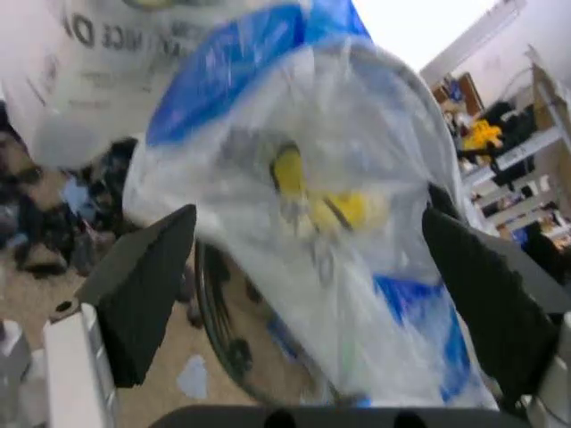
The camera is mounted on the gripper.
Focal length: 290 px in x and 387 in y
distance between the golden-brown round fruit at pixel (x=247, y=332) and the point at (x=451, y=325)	not in this picture
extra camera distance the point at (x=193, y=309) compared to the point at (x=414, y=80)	33.2 centimetres
